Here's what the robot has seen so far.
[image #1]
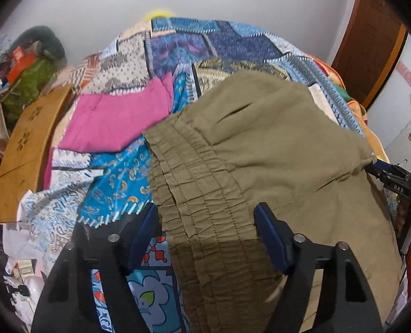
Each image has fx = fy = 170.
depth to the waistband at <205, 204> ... 121 mm.
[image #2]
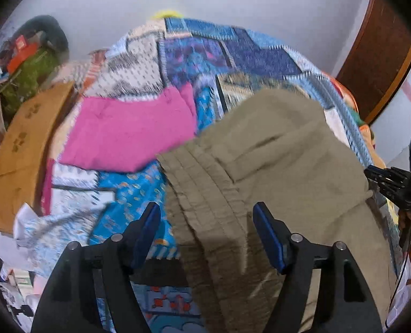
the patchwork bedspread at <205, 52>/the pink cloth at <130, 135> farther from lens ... The patchwork bedspread.
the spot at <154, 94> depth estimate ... 348 mm.
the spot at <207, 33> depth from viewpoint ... 427 mm.
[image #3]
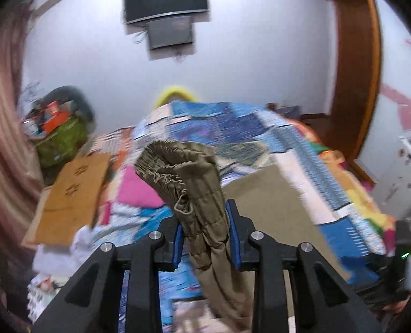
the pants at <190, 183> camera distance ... 89 mm.
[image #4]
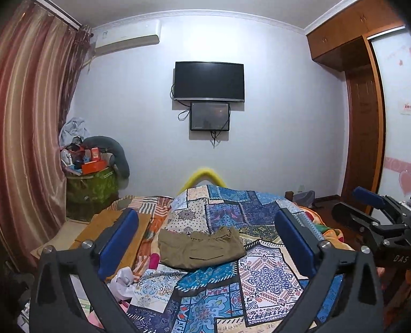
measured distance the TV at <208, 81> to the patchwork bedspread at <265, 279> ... 1668 mm.
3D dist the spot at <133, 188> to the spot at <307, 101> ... 2401 mm.
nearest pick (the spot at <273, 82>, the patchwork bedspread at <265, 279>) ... The patchwork bedspread at <265, 279>.
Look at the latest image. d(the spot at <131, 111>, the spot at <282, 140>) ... 1742 mm.
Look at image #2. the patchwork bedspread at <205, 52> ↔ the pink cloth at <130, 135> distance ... 322 mm.
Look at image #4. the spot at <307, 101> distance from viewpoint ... 1695 mm.
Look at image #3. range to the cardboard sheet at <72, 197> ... 504 mm.
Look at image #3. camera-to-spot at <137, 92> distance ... 1348 mm.
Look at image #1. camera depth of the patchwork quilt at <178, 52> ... 393 mm.
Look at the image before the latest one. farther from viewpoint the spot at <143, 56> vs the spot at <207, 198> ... The spot at <143, 56>.
